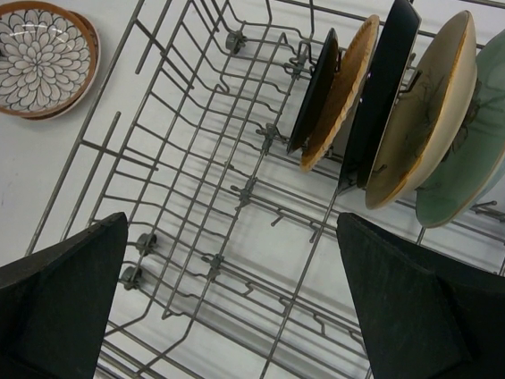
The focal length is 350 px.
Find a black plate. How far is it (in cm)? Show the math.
Position in the image: (388, 66)
Edge pixels: (363, 91), (393, 101)
Size in pixels = √((393 − 363)² + (101 − 91)²) = 32 px
Actual size ≈ 2.5 cm
Distance from the camera = focal length × actual size ÷ size in pixels = 350 × 2.5 ÷ 32 = 27.3 cm
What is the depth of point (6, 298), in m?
0.071
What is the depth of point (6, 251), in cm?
58.0
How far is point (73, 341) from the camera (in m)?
0.100
